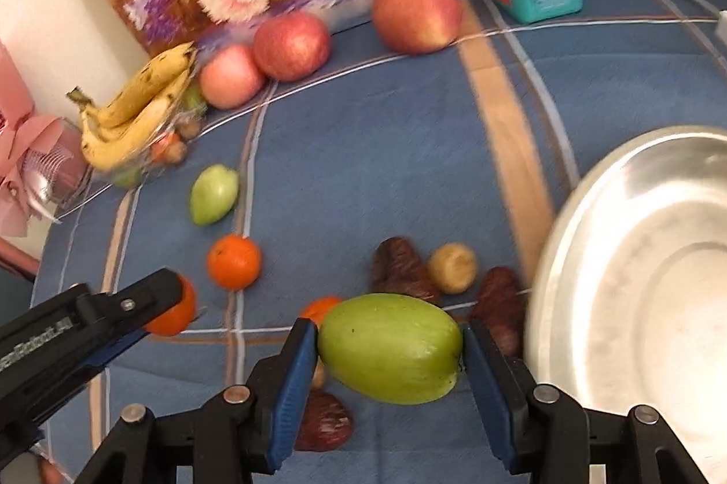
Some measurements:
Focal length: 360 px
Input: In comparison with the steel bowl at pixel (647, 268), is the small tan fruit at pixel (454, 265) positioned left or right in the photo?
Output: left
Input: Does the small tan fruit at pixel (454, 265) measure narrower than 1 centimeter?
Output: no
